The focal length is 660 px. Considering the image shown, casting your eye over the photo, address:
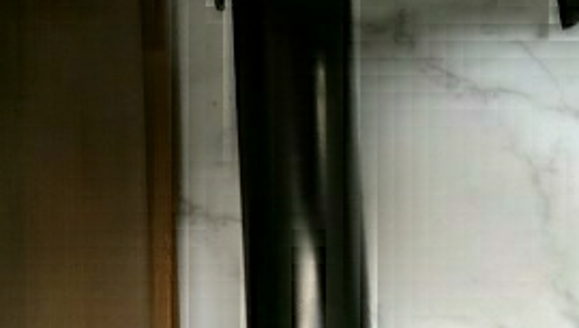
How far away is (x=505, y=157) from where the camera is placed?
0.185 meters

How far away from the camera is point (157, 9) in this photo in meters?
0.188

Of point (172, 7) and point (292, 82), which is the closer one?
point (292, 82)

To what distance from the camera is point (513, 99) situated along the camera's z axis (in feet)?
0.606

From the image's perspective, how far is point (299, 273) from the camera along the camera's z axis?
0.107 meters

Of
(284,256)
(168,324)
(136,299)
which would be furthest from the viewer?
(168,324)

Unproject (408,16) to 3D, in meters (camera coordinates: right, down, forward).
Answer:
(0.034, -0.042, 0.190)

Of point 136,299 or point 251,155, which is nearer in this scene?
point 251,155

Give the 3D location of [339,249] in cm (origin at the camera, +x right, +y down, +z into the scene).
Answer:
(0.8, 1.4, 10.9)

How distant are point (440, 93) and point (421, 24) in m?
0.020

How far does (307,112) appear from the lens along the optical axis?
0.108 metres

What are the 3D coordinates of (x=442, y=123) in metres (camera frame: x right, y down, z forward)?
(0.043, -0.011, 0.188)

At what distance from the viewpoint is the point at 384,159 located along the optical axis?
190mm

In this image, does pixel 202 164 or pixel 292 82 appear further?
pixel 202 164

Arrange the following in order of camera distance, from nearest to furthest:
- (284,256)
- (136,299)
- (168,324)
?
1. (284,256)
2. (136,299)
3. (168,324)

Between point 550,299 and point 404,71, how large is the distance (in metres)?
0.072

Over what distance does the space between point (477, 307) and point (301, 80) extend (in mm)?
105

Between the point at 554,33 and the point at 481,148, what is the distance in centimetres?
3.7

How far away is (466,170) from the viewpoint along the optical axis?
0.186 metres

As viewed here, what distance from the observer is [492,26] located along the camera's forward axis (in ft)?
0.611

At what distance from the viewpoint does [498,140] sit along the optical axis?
185 mm

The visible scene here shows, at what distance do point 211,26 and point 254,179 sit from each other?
0.102 m

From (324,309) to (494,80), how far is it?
0.104 metres
